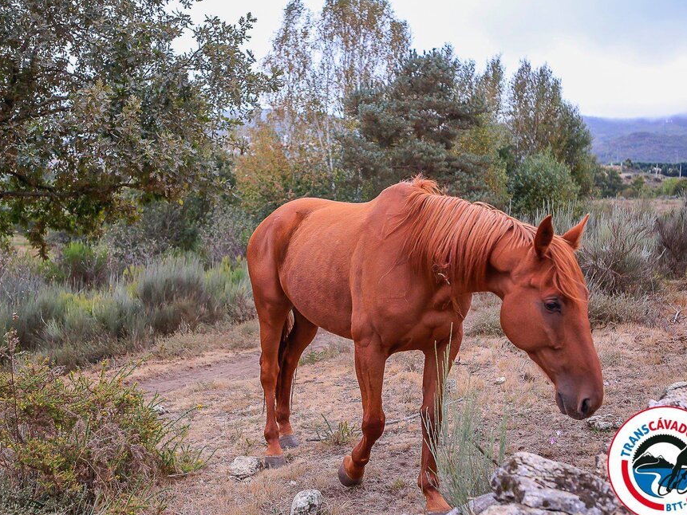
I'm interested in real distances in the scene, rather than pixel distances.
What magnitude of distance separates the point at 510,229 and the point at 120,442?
113 inches

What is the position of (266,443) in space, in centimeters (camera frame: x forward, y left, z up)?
(522, 67, -161)

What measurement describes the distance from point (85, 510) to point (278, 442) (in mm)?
1712

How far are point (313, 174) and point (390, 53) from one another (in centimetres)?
861

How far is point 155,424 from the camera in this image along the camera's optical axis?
466 cm

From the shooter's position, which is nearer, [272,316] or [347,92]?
[272,316]

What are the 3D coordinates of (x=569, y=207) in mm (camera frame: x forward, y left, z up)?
(11605, -4313, 953)

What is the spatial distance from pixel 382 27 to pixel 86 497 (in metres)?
26.5

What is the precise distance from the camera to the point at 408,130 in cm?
1817

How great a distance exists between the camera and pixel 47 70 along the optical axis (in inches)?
297

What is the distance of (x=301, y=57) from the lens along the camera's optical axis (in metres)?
27.2

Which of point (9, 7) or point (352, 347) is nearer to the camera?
point (9, 7)

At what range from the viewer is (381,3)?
88.6ft

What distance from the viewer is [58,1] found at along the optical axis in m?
6.92

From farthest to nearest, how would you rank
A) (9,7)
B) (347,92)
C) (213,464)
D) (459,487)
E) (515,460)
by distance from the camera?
(347,92) > (9,7) > (213,464) > (459,487) > (515,460)

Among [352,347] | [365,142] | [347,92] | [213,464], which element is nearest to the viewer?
[213,464]

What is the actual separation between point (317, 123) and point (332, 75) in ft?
7.60

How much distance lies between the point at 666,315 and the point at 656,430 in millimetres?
5894

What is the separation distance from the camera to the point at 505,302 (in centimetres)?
299

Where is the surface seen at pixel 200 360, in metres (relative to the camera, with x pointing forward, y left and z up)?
(8.96, 2.13, -1.54)

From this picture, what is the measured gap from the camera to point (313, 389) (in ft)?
22.9

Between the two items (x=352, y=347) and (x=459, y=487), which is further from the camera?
(x=352, y=347)

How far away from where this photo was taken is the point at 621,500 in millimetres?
2250
